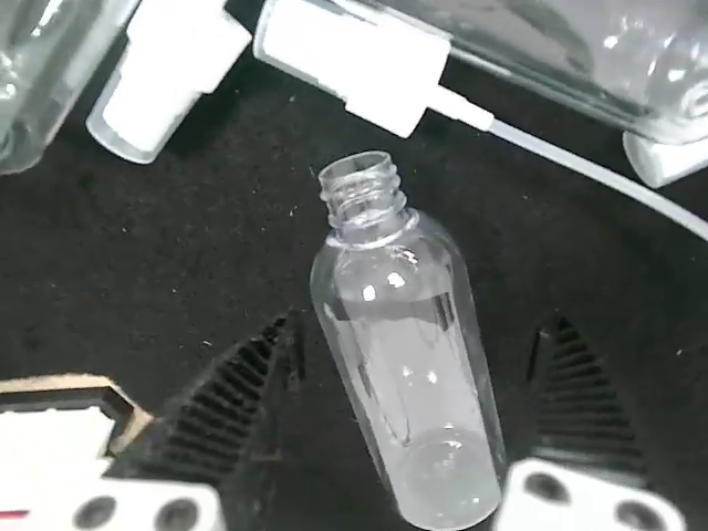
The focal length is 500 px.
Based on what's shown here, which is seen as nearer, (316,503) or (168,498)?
(168,498)

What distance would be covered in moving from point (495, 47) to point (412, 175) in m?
0.04

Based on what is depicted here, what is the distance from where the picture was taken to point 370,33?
118mm

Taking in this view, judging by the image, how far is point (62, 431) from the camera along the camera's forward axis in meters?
0.18

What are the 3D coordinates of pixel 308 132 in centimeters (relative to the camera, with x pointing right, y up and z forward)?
(-1.1, 3.6, 14.0)

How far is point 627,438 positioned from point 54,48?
134mm

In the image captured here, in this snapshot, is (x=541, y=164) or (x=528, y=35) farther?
(x=541, y=164)

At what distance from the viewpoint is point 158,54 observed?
0.12 m

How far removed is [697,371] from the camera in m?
0.17

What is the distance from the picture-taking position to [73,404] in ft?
0.59

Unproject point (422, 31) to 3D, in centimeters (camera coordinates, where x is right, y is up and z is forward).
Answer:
(1.7, 5.3, 11.6)

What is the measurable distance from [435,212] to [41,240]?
121 mm

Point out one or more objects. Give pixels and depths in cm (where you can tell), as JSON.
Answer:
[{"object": "black bench", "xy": [189, 254], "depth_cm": 15.7}, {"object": "small clear bottle", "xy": [404, 377]}]

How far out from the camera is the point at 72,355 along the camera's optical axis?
17.3 cm

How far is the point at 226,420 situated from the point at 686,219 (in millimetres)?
136

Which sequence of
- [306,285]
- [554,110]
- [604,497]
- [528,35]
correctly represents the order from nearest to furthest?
[604,497] < [528,35] < [554,110] < [306,285]

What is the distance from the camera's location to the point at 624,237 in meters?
0.15

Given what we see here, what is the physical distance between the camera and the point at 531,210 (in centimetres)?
15.0
